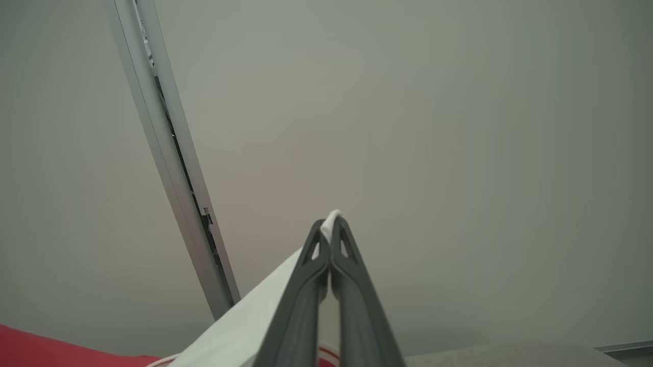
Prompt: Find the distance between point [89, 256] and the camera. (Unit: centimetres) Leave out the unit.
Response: 51.3

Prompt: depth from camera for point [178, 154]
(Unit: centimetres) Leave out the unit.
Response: 44.2

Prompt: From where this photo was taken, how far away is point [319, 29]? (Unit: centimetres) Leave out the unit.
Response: 36.4

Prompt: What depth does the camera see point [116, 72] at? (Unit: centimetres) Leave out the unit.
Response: 39.6

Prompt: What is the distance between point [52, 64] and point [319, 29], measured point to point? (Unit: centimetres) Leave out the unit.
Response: 44.9

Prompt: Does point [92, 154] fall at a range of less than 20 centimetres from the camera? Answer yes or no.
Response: no

